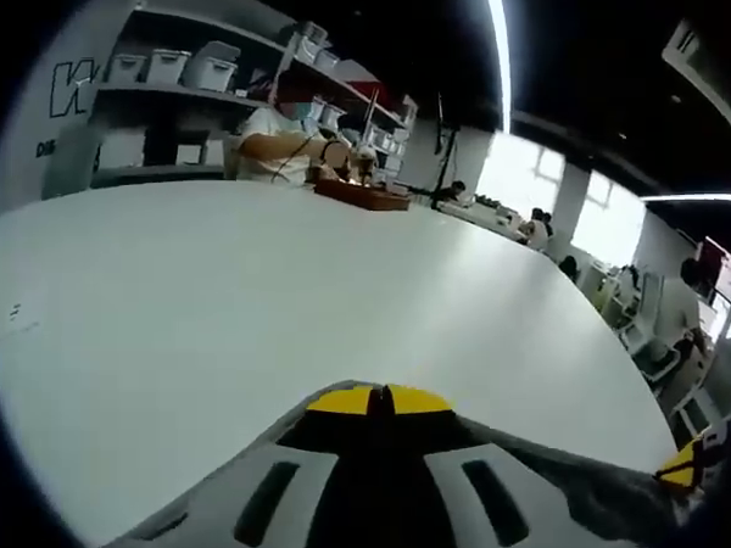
Report the depth value at point (523,342). about 0.246 m
What's the z-distance of point (591,317) from the camera? about 0.408 m
Of the two, point (251,268) and point (386,99), which one is farther back? point (386,99)
What is the true 3D distance from point (264,262) to point (251,268)? about 0.024 m
